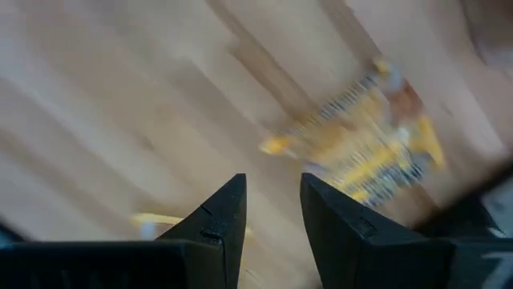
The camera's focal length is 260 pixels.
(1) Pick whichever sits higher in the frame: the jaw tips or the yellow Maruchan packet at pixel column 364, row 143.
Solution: the yellow Maruchan packet at pixel column 364, row 143
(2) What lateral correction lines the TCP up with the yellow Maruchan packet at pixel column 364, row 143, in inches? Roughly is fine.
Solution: right 3 inches
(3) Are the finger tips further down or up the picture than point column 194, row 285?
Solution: up
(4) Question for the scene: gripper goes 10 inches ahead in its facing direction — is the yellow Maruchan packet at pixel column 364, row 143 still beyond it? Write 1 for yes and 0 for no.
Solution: 0
